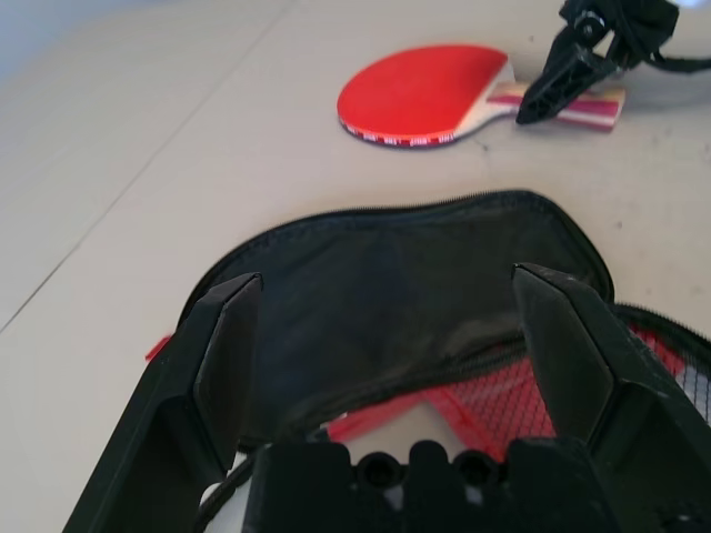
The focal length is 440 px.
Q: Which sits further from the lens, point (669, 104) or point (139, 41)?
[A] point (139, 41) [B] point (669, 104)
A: [A] point (139, 41)
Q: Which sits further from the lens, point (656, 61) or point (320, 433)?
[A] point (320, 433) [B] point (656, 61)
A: [B] point (656, 61)
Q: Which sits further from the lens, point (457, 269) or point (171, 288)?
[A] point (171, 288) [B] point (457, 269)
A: [A] point (171, 288)
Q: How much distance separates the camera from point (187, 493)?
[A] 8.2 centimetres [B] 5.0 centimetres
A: [A] 8.2 centimetres
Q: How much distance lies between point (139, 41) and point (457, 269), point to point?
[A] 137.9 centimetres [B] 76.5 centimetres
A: [B] 76.5 centimetres
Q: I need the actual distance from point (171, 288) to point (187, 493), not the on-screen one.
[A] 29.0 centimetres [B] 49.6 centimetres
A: [A] 29.0 centimetres
